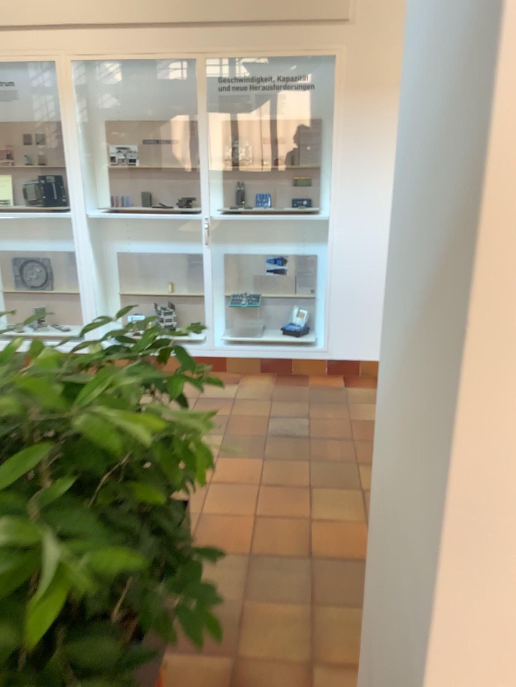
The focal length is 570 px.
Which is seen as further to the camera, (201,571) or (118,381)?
(201,571)

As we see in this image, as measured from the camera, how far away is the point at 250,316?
4434mm

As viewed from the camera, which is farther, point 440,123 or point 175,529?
point 175,529

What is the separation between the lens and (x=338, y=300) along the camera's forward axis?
3.98 m

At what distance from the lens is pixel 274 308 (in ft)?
14.4

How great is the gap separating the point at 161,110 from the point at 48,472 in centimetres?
363

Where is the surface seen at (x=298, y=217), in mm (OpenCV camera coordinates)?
(292, -837, 3996)

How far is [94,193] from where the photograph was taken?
425cm

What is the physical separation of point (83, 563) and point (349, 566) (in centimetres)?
170

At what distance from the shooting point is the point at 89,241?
171 inches

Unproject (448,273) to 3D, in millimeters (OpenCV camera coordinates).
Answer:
(219, -71, 646)

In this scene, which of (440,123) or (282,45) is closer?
(440,123)

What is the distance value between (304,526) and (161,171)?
111 inches

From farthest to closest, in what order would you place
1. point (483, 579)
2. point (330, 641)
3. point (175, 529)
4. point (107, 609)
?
1. point (330, 641)
2. point (175, 529)
3. point (107, 609)
4. point (483, 579)

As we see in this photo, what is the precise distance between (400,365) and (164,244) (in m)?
3.65

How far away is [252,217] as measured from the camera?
4004mm

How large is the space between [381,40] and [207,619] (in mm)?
3471

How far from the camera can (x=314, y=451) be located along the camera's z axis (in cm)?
309

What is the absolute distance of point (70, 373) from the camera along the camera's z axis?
119 centimetres

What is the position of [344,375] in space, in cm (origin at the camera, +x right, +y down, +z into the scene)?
(63, 29, 412)

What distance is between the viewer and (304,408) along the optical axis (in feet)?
11.9

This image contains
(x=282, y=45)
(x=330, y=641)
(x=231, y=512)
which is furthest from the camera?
(x=282, y=45)

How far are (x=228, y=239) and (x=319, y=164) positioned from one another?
2.85ft
